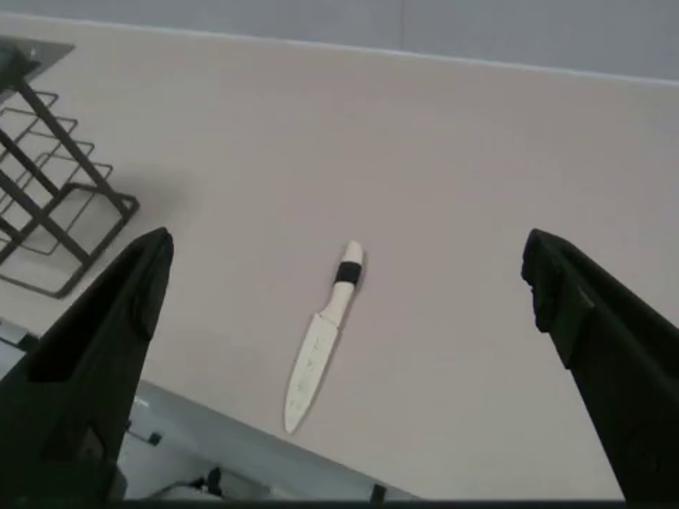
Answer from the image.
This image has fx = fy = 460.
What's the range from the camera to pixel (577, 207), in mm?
449 millimetres
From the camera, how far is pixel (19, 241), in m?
0.483 metres
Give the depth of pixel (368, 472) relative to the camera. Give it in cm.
34.6 centimetres
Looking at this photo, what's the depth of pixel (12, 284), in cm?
46.3 centimetres
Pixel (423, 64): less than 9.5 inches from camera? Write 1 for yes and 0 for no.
0
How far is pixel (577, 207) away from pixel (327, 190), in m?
0.243 metres
